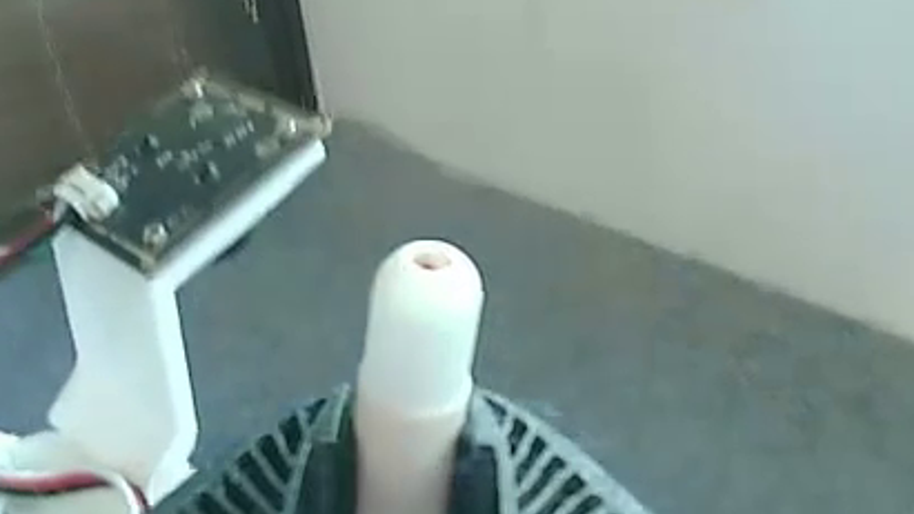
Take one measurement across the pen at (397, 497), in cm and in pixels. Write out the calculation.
Real size ~ 1.2 cm
Opposite edges: (358, 493), (448, 504)
Size in the image = sqrt((448 - 358)**2 + (504 - 493)**2) = 91 px
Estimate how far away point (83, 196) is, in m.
0.164
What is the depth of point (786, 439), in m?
0.484
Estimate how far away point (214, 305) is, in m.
0.640
